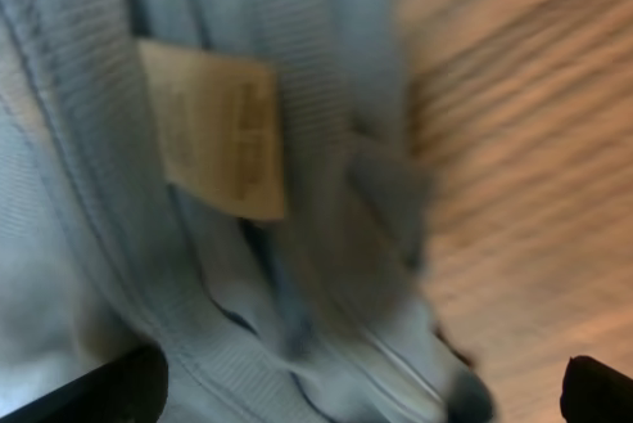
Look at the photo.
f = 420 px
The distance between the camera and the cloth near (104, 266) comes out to 4.1 inches.
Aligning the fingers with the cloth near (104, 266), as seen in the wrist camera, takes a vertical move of 0.6 inches up.
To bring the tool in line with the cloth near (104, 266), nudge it left.
